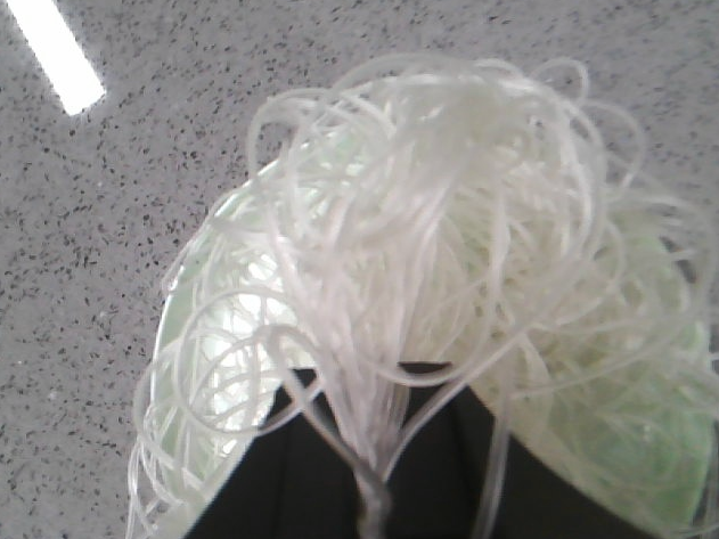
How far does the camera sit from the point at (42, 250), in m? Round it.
The depth is 0.23 meters.
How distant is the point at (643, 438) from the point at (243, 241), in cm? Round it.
Estimated: 15 centimeters.
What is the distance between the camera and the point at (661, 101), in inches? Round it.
9 inches.
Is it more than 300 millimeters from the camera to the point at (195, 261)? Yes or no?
no
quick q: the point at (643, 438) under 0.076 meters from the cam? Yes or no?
no
